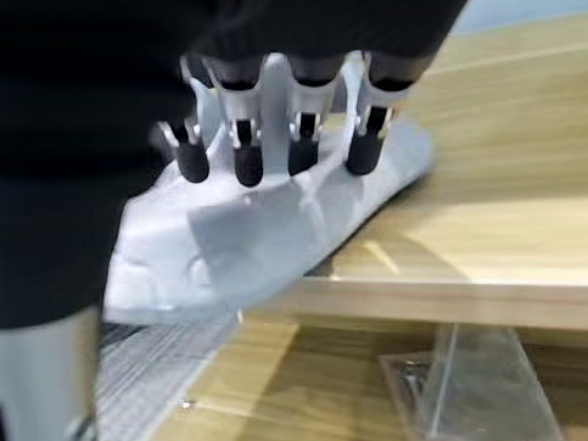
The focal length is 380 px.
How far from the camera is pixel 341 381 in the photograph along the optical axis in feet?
1.224

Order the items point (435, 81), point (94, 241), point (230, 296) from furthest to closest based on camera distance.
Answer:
point (435, 81), point (230, 296), point (94, 241)

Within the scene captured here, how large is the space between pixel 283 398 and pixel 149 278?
291 millimetres

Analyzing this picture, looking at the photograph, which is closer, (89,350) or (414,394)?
(89,350)

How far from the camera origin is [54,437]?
0.227 ft

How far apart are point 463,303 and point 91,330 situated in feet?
0.349

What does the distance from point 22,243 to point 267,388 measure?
0.378m

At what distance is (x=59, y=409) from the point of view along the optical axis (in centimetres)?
6.9

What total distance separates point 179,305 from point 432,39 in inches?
4.01

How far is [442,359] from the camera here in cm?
34.7

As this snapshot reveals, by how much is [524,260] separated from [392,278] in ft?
0.137

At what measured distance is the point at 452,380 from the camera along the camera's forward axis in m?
0.327

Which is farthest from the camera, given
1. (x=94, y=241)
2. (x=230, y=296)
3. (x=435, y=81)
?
(x=435, y=81)

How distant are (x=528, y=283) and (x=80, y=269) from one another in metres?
0.116

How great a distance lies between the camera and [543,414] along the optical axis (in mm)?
285

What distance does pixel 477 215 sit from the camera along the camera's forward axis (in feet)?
0.533

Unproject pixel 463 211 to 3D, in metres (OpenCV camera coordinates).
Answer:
(0.073, -0.004, 0.169)

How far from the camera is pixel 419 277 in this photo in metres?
0.127

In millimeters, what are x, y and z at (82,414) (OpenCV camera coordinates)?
(-42, 38, 73)

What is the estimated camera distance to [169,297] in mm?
126

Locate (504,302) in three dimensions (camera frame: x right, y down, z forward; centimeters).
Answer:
(6.4, 2.5, 11.8)

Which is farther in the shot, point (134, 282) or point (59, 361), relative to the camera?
point (134, 282)
